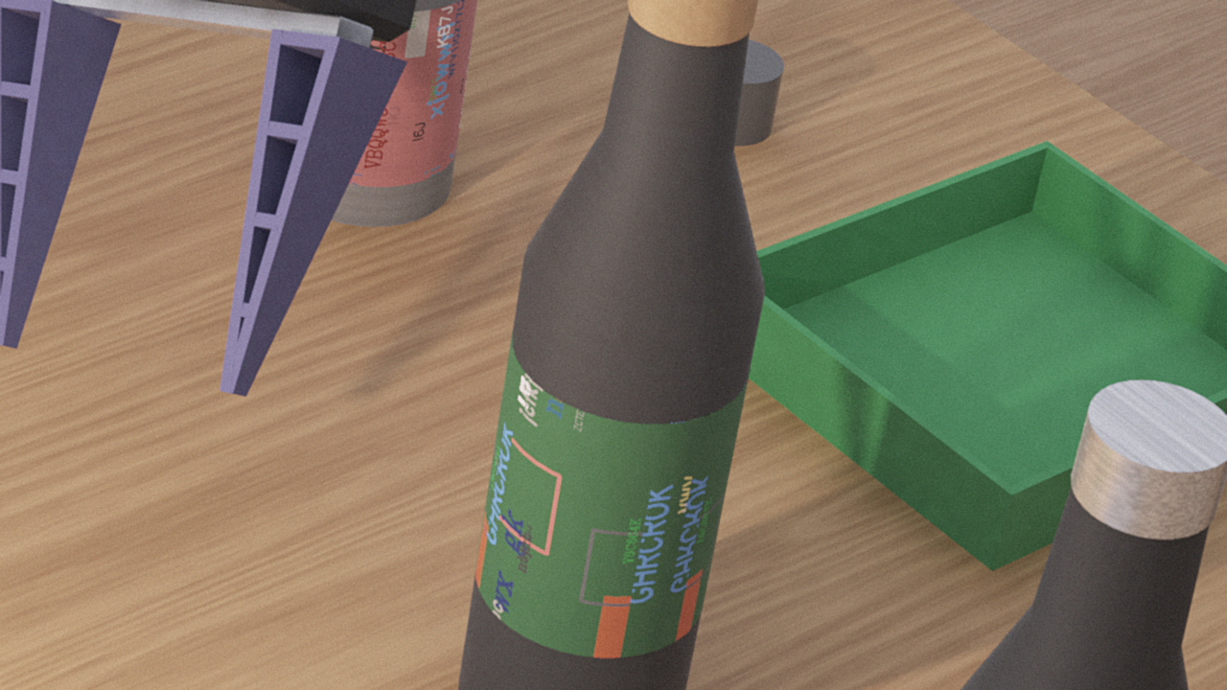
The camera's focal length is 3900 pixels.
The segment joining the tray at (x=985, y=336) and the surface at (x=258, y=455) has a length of 237 millimetres.
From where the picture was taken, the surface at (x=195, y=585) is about 1055 millimetres away.
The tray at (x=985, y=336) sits 1198 millimetres from the camera.
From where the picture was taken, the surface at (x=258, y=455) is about 1104 millimetres away.
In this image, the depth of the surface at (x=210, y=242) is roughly 1186 millimetres.
